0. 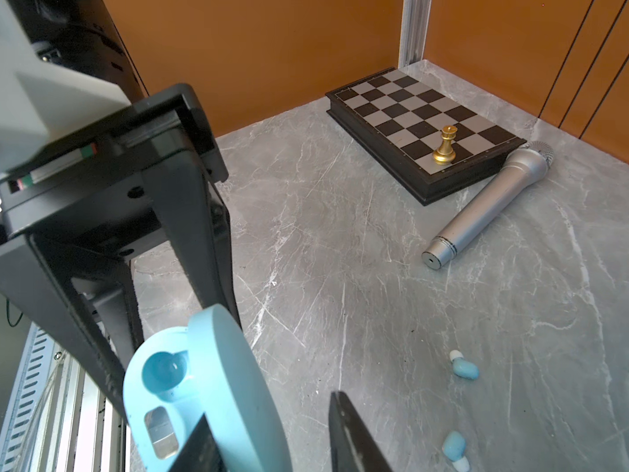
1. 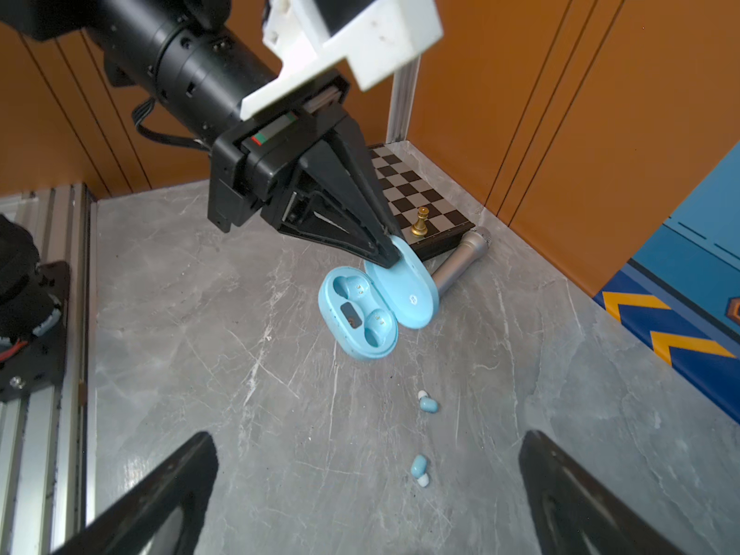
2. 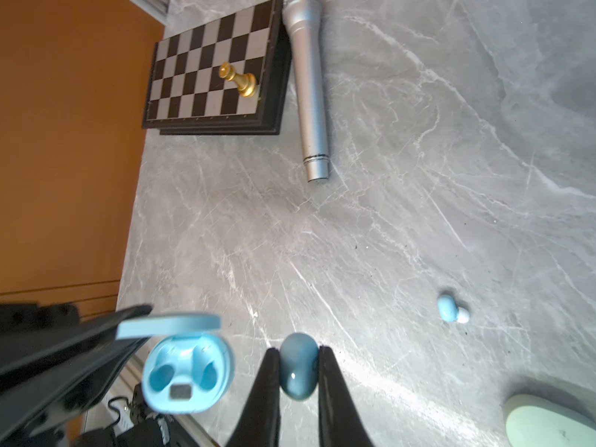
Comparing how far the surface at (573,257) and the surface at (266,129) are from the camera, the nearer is the surface at (573,257).
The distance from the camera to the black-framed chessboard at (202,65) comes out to 39.4 centimeters.
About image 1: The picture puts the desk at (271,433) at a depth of 35.4 centimeters.
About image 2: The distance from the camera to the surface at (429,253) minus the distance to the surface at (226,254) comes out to -15.1 centimeters.
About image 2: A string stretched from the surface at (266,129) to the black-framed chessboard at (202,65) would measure 16.3 centimeters.
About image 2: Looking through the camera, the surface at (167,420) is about 43.9 centimeters away.
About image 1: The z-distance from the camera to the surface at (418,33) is 10.5 centimeters.
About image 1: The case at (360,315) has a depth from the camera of 18.8 centimeters.
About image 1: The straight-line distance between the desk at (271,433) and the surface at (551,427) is 33.8 centimeters.
